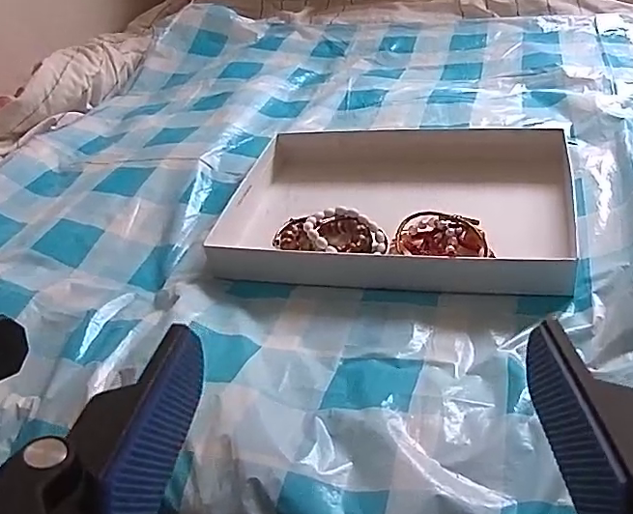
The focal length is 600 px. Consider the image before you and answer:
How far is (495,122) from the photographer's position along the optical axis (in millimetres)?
612

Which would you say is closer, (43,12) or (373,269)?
(373,269)

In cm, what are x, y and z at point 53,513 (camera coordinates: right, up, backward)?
(-3.7, -3.6, -7.2)

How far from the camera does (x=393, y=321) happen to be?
0.417 metres

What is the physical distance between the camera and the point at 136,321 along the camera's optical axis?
1.481 ft

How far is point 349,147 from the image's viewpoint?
586mm

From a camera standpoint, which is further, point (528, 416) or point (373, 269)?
point (373, 269)

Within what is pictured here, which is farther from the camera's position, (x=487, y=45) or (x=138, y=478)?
(x=487, y=45)

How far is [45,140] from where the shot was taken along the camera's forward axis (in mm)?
730

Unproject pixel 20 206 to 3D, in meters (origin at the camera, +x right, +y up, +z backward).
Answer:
(-0.337, 0.049, -0.616)

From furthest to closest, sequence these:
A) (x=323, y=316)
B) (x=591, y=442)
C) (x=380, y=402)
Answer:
(x=323, y=316)
(x=380, y=402)
(x=591, y=442)

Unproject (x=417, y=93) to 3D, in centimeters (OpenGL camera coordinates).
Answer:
(12.5, 20.3, -71.2)

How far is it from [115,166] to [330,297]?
13.69 inches

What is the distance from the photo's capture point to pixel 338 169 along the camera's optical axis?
0.591 m

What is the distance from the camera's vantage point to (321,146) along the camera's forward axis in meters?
0.595

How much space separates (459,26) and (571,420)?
36.08 inches

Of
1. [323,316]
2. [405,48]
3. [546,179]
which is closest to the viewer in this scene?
[323,316]

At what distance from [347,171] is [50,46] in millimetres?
801

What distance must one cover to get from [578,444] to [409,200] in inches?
17.69

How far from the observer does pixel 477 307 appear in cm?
41.2

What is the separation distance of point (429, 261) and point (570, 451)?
1.088 feet

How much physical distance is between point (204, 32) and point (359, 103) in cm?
41.8

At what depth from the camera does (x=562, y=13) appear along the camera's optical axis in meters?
0.860
